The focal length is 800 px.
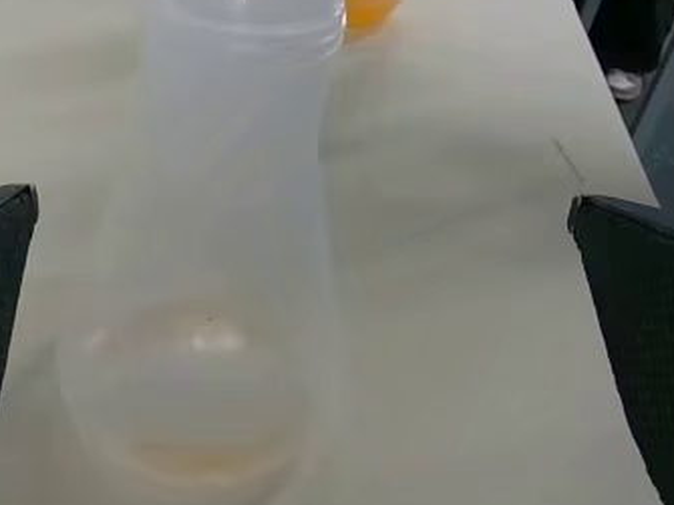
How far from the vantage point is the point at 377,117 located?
1.306 feet

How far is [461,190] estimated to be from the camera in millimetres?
360

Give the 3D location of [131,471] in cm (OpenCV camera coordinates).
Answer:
(-5.5, 5.8, 21.4)

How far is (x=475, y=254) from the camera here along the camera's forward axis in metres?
0.323

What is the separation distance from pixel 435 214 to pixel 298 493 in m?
0.152

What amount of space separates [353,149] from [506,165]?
3.03 inches

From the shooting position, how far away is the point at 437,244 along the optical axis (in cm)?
32.1

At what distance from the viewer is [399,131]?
39.2 cm

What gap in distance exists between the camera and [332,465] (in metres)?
0.230

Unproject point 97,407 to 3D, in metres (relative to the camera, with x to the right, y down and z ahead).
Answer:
(-0.069, 0.044, 0.226)

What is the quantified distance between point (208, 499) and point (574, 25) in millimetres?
465

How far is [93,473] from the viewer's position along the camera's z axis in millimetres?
211

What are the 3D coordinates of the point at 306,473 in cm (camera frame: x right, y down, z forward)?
(-0.9, 6.1, 22.6)

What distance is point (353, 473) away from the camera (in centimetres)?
22.9

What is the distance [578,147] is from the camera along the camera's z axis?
16.53 inches
